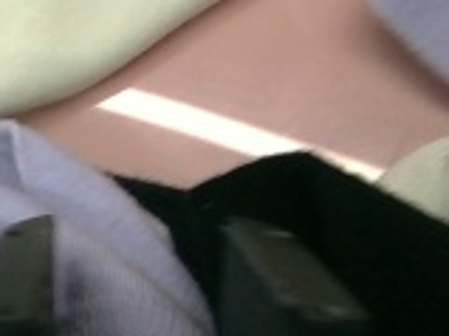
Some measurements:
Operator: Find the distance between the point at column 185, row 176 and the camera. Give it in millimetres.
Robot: ~136 millimetres
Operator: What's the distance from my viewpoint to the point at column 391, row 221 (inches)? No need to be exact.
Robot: ~4 inches
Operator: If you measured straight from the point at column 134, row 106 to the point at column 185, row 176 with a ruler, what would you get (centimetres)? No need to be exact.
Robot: ~2 centimetres
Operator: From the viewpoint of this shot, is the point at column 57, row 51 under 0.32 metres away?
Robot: yes
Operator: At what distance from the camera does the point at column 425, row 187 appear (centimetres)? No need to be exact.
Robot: ~11 centimetres
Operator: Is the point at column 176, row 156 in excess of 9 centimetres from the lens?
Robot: yes
